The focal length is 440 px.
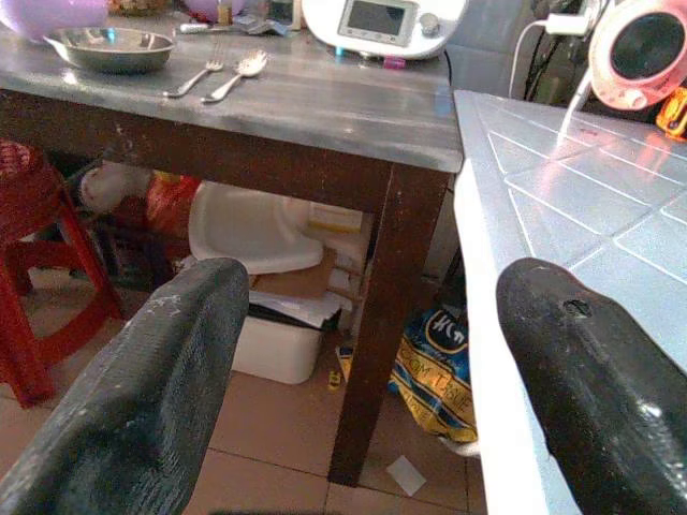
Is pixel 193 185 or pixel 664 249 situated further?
pixel 193 185

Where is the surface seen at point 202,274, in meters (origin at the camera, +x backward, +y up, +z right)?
(-0.086, -0.003, -0.029)

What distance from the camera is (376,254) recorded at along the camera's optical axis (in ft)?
1.68

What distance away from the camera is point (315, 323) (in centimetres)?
87.1

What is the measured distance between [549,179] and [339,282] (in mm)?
596

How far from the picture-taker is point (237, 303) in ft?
0.32

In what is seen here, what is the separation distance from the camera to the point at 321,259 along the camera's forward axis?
97.5cm

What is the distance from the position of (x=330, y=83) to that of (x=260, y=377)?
69.5 cm

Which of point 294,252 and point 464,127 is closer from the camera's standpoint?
point 464,127

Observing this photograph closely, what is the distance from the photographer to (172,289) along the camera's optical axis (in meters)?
0.08

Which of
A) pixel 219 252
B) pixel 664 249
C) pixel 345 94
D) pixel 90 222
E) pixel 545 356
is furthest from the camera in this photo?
pixel 90 222

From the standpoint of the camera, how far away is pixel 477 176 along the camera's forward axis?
15.13 inches

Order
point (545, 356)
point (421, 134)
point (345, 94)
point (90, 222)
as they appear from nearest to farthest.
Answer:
1. point (545, 356)
2. point (421, 134)
3. point (345, 94)
4. point (90, 222)

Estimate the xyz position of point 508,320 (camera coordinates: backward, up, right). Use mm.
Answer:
(-97, -14, 35)

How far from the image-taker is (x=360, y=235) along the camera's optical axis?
3.458ft

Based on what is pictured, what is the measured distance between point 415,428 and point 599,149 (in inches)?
27.37

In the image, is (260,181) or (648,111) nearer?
(260,181)

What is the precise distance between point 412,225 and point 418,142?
0.10m

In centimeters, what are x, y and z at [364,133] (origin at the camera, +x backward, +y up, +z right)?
(-43.0, 12.2, 1.4)

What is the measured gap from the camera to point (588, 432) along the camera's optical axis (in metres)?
0.07

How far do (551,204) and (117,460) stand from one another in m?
0.36

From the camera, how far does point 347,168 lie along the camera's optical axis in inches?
18.36

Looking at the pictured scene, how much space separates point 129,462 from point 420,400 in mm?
844
